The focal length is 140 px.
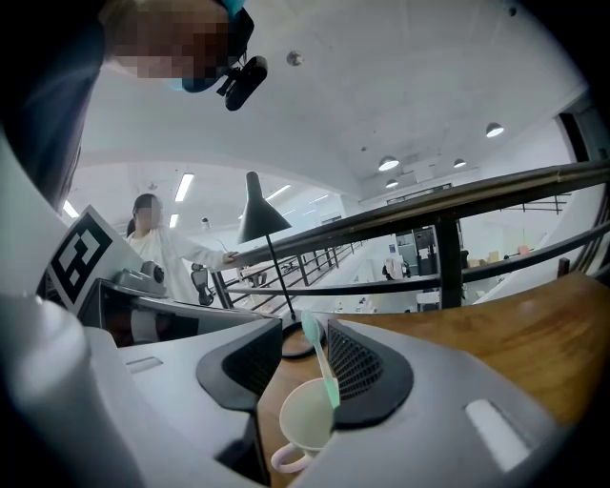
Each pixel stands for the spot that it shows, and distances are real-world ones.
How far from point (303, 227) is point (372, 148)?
11.890 feet

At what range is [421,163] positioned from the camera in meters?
4.094

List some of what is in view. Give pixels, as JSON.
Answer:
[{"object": "pink loop handle", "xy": [278, 458]}, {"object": "mint-green plastic toothbrush", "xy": [324, 371]}]

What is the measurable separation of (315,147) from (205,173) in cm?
279.1

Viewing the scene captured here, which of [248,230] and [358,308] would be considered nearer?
[248,230]

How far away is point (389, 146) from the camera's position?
12.172ft

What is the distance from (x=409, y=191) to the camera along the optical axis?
5132 mm

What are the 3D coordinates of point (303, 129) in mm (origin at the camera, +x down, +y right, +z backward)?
(-2504, -48, -2590)

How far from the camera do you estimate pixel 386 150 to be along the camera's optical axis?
3929mm

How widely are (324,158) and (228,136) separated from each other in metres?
2.544

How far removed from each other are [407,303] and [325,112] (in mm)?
5776

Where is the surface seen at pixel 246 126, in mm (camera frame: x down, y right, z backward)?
(-1673, -829, -1586)

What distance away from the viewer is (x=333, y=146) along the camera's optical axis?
11.495ft

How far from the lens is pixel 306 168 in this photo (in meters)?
2.707

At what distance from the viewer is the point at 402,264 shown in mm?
6100

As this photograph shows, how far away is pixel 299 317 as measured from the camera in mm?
426

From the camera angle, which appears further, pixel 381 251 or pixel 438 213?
pixel 381 251

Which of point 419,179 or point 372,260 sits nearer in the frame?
point 419,179
